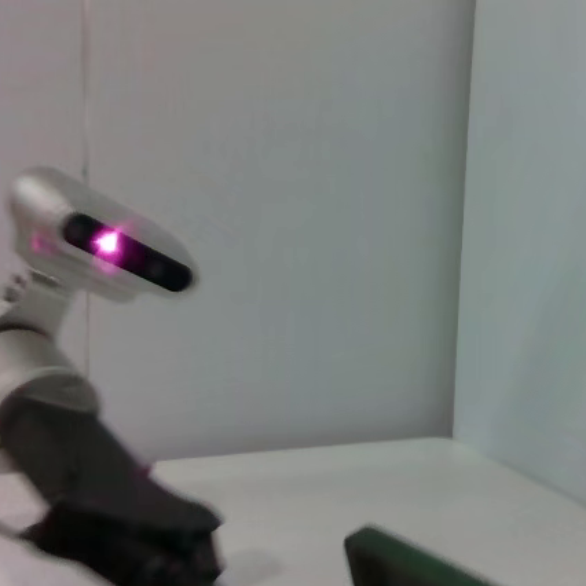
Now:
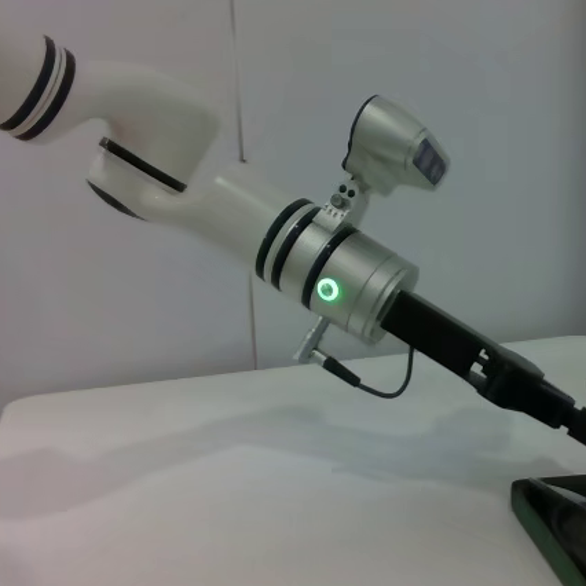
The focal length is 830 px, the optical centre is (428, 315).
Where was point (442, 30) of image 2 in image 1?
[310, 126]
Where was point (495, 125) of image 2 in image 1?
[363, 223]
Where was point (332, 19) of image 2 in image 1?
[193, 107]
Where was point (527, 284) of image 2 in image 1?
[390, 382]
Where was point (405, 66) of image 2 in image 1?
[270, 159]
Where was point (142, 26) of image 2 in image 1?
out of view
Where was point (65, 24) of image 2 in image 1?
out of view
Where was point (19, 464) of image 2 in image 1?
out of view
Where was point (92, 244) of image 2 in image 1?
out of view
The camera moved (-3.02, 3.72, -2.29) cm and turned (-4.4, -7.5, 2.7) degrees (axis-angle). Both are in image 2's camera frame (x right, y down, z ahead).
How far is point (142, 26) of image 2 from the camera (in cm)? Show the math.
Match in image 1: out of view, so can't triangulate
Depth ~ 67.6 cm
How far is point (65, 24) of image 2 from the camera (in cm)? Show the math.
Match in image 1: out of view, so can't triangulate
Depth ~ 65.5 cm
